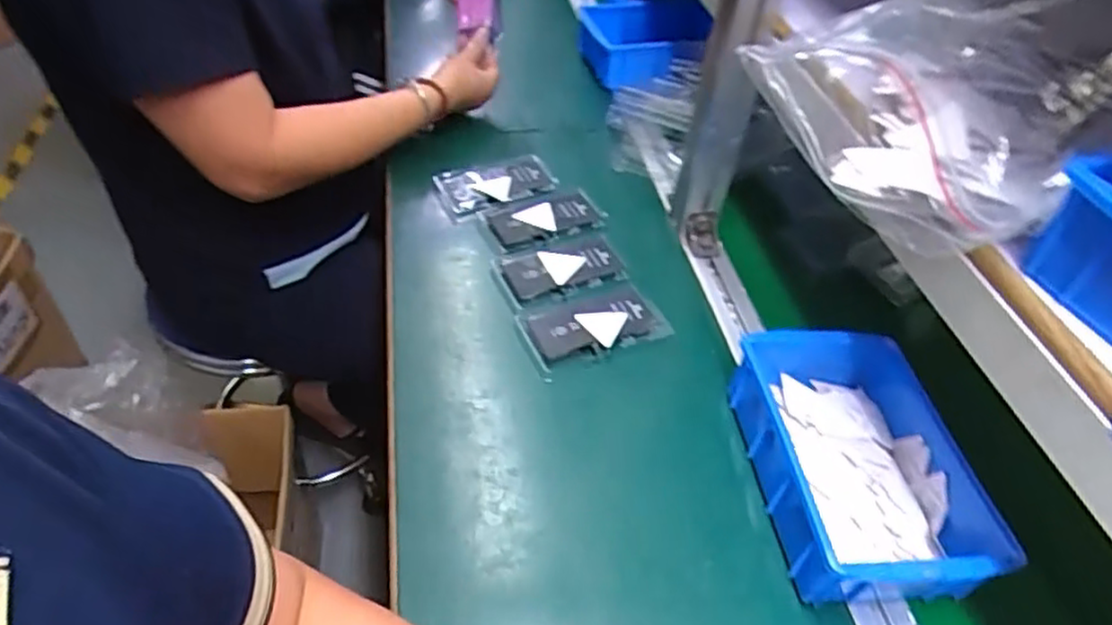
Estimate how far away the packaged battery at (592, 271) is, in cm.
68.4
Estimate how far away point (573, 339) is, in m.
0.63
